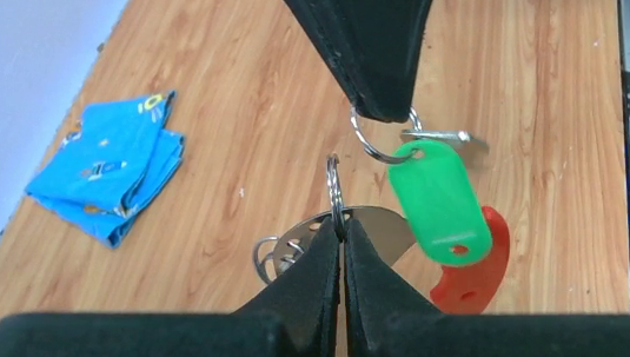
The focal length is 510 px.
Looking through the camera, pixel (227,309) is about 0.475 meters away.
From where the picture was taken, pixel (139,80) is about 0.716 meters away.
Pixel (423,330) is at a depth of 0.034 meters.
